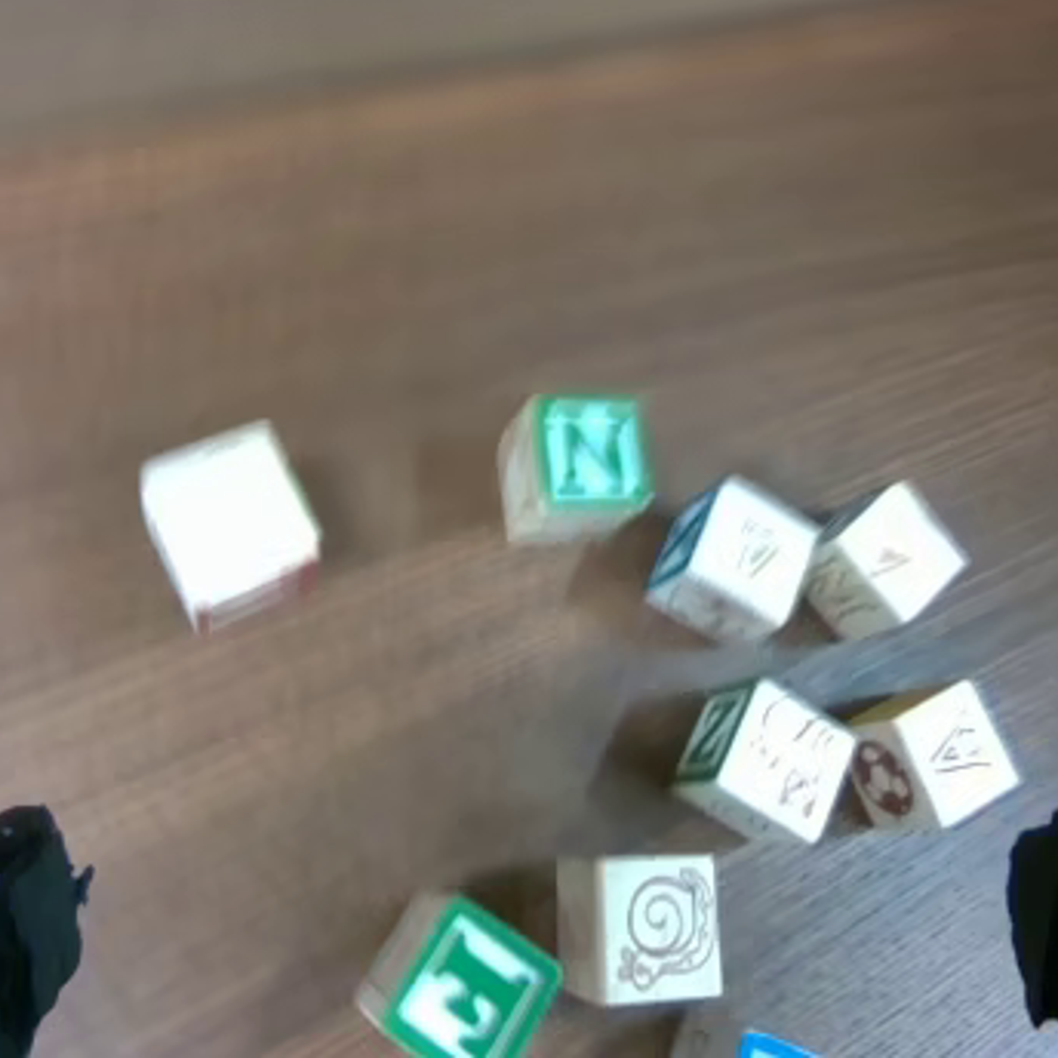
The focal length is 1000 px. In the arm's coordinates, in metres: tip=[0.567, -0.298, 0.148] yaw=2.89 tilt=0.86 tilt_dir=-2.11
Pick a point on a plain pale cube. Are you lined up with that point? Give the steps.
Plain pale cube: at (232, 524)
Spot straight below the gripper: (347, 868)
Error right in the picture: about -0.034 m
Error up in the picture: about 0.072 m
Picture right, in the arm's axes = (cos(yaw), sin(yaw)) = (cos(2.89), sin(2.89)) = (-0.969, 0.249)
Picture up, in the arm's axes = (-sin(yaw), cos(yaw)) = (-0.249, -0.969)
Move = error right * picture right + error up * picture up = -0.034 * (-0.969, 0.249) + 0.072 * (-0.249, -0.969) = (0.015, -0.078) m
Goal = tip + move = (0.567, -0.298) + (0.015, -0.078) = (0.582, -0.376) m
Length of the move = sqrt(0.015^2 + (-0.078)^2) = 0.079 m
Lined up (within 0.02 m)? 0.079 >= 0.02, so no
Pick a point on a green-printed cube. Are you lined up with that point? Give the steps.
Green-printed cube: at (573, 456)
Spot straight below the gripper: (347, 868)
Error right in the picture: about 0.046 m
Error up in the picture: about 0.099 m
Picture right, in the arm's axes = (cos(yaw), sin(yaw)) = (cos(2.89), sin(2.89)) = (-0.969, 0.249)
Picture up, in the arm's axes = (-sin(yaw), cos(yaw)) = (-0.249, -0.969)
Move = error right * picture right + error up * picture up = 0.046 * (-0.969, 0.249) + 0.099 * (-0.249, -0.969) = (-0.069, -0.084) m
Goal = tip + move = (0.567, -0.298) + (-0.069, -0.084) = (0.498, -0.382) m
Length of the move = sqrt((-0.069)^2 + (-0.084)^2) = 0.109 m
Lined up (within 0.02 m)? 0.109 >= 0.02, so no
